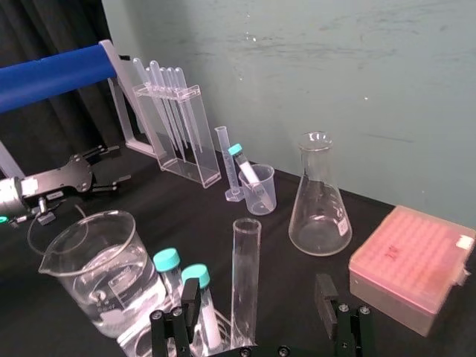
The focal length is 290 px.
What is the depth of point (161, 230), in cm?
49.1
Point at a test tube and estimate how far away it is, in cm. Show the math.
Location: (247, 228)
Endpoints: (232, 283), (257, 284)
Size in the image = √((257 − 232)² + (284 − 283)²) = 25 px
Physical size ≈ 1.7 cm
Distance = focal length × physical size ÷ size in the image = 290 × 1.7 ÷ 25 = 19.7 cm
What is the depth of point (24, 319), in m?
0.39
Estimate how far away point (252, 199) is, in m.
0.47
